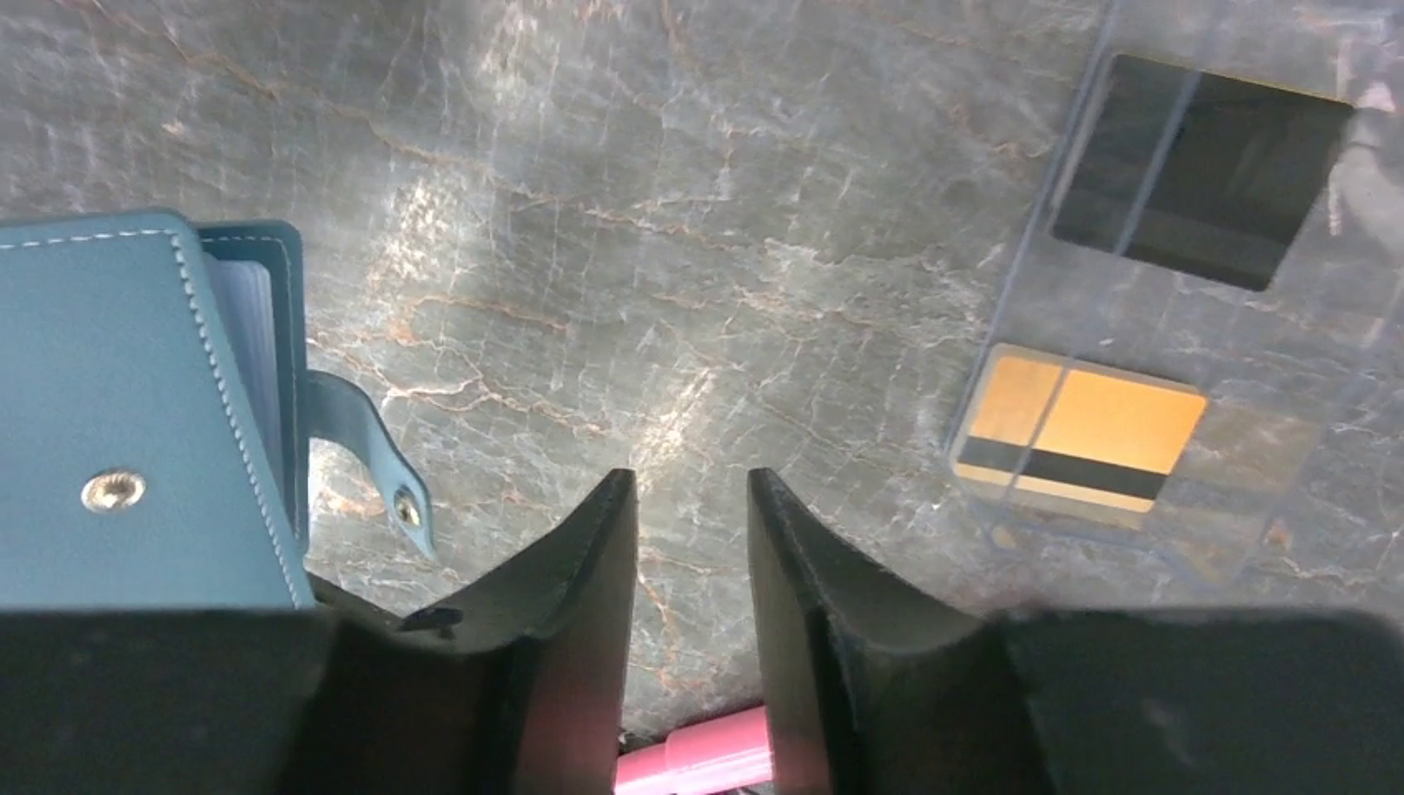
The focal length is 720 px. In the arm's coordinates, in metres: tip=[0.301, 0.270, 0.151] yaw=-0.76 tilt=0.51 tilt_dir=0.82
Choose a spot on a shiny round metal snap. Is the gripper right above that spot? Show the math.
Shiny round metal snap: at (115, 489)
Going straight down, the gripper lands at: (699, 310)
Offset right in the image ≈ -0.109 m
Offset up in the image ≈ 0.007 m, after correcting for the viewing angle (in raw pixels, the point is below the landing spot)
Image right, in the arm's axes = (cos(yaw), sin(yaw)) = (cos(-0.76), sin(-0.76)) = (0.725, -0.689)
Image up, in the arm's axes = (-sin(yaw), cos(yaw)) = (0.689, 0.725)
Move = offset right · image right + offset up · image up = -0.109 · (0.725, -0.689) + 0.007 · (0.689, 0.725) = (-0.074, 0.080) m
Target = tip + move = (0.301, 0.270) + (-0.074, 0.080) = (0.227, 0.350) m
Length of the move = √((-0.074)² + 0.080²) = 0.109 m
Lined up (within 0.02 m)? 0.109 ≥ 0.02, so no
